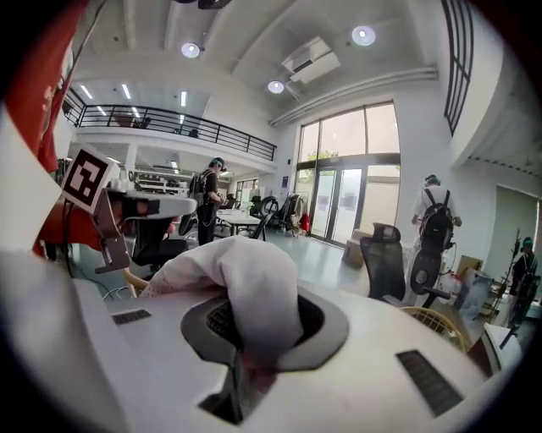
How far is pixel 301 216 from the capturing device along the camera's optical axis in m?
4.279

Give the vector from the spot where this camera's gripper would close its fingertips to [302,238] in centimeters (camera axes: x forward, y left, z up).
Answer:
(417.9, -109.7, -74.7)

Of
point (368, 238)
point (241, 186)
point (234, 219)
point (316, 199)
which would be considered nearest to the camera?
point (368, 238)

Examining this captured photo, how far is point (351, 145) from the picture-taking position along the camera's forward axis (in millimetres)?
3250

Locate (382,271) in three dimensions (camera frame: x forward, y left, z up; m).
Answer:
(0.733, -0.837, -0.424)

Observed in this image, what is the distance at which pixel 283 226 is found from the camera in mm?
4846

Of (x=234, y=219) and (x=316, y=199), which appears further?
(x=316, y=199)

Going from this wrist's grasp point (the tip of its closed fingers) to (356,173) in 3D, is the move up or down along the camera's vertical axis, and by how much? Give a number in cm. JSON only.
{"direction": "up", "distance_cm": 125.2}

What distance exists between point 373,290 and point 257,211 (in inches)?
137.44

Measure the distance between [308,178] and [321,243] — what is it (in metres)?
2.399

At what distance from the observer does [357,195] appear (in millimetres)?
3210

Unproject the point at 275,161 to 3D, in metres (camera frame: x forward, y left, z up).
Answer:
(5.663, -0.209, 2.469)

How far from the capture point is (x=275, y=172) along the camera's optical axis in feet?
18.538

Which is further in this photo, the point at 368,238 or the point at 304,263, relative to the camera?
the point at 304,263

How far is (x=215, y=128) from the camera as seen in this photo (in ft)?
12.931

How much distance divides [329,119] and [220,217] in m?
4.922

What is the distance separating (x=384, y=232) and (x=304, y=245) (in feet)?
9.124

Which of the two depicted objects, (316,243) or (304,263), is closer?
(304,263)

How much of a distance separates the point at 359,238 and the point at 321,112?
172.27 inches

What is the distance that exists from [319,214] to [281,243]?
174.7 centimetres

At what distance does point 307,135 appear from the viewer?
4573 mm

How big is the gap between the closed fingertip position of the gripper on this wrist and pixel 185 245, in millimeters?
1561

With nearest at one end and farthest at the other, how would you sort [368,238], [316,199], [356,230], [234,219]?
[368,238]
[234,219]
[356,230]
[316,199]

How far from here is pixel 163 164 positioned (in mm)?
5557

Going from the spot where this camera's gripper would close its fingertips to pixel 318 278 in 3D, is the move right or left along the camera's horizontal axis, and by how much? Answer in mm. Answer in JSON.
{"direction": "right", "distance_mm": 815}

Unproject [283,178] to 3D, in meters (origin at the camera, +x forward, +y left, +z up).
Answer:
(5.266, -0.514, 1.570)

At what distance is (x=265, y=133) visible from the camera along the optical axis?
17.384 ft
